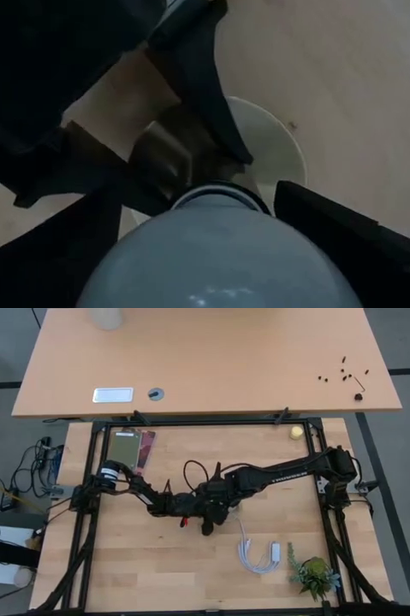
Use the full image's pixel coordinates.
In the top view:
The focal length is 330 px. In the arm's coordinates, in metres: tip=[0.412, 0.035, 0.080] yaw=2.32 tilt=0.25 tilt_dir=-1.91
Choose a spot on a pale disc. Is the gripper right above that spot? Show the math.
Pale disc: pixel (275, 148)
Going straight down, the gripper lands at: (199, 190)
Offset right in the image: about 0.042 m
Offset up in the image: about -0.001 m
Image right, in the arm's axes = (cos(yaw), sin(yaw)) = (cos(2.32), sin(2.32)) = (-0.681, 0.732)
Image up, in the arm's axes = (-sin(yaw), cos(yaw)) = (-0.732, -0.681)
Move = offset right * image right + offset up * image up = 0.042 * (-0.681, 0.732) + (-0.001) * (-0.732, -0.681) = (-0.028, 0.031) m
Goal = tip + move = (0.412, 0.035) + (-0.028, 0.031) = (0.384, 0.066) m
Distance to move = sqrt((-0.028)^2 + 0.031^2) = 0.042 m
Lined up (within 0.02 m)? 0.042 >= 0.02, so no
